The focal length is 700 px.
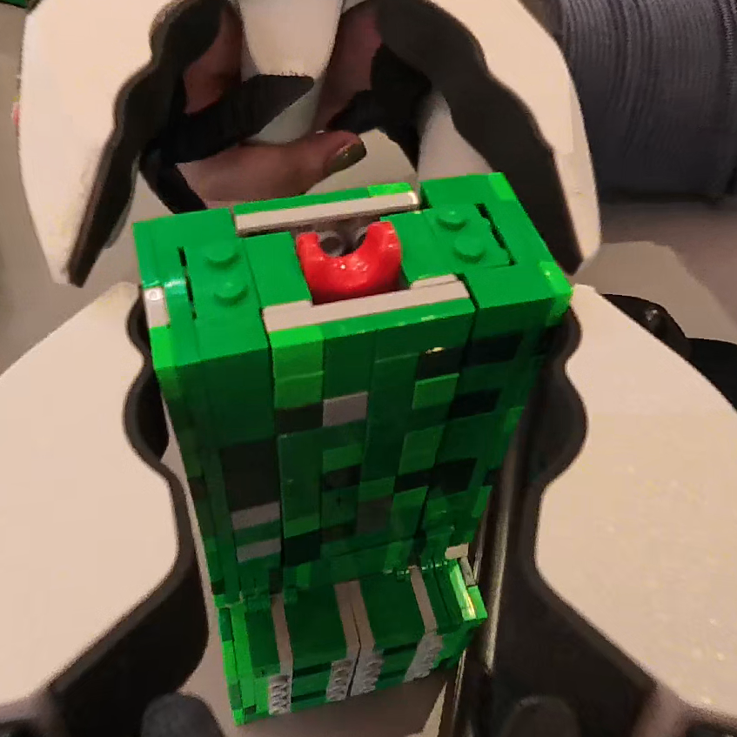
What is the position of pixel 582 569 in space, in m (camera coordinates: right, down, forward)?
(0.022, 0.021, 0.074)

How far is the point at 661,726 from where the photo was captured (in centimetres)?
6.4

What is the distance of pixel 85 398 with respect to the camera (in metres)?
0.095

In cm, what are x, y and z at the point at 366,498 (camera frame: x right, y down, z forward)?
(-0.1, 2.6, 14.3)

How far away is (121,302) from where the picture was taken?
11.5cm

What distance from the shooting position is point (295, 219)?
118 mm

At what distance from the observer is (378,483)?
140mm

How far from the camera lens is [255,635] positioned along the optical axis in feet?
0.541

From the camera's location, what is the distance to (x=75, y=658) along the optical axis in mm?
65

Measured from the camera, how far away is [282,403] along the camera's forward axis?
112 mm

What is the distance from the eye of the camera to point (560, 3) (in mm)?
290
